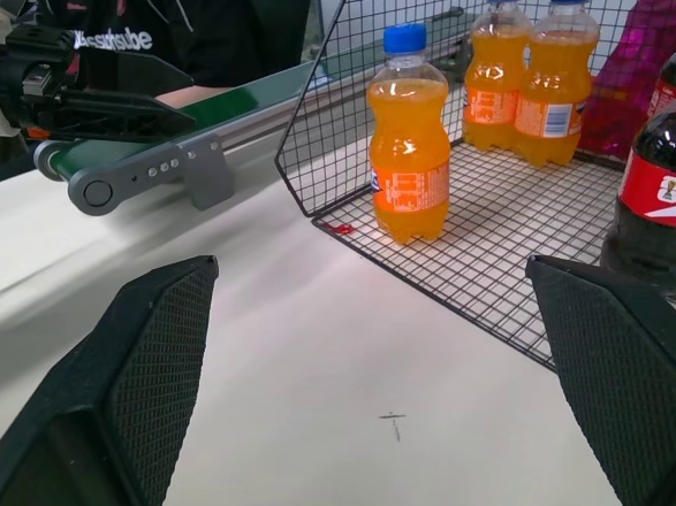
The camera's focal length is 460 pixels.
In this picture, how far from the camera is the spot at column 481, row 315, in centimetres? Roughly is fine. 30 centimetres.
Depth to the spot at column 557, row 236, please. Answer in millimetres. 360 millimetres.
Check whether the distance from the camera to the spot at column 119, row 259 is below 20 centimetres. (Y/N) N.
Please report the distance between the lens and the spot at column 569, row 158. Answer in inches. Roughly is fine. 17 inches.
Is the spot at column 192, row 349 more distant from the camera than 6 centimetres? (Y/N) Y.
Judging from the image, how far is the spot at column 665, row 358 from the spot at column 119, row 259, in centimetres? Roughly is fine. 41 centimetres.
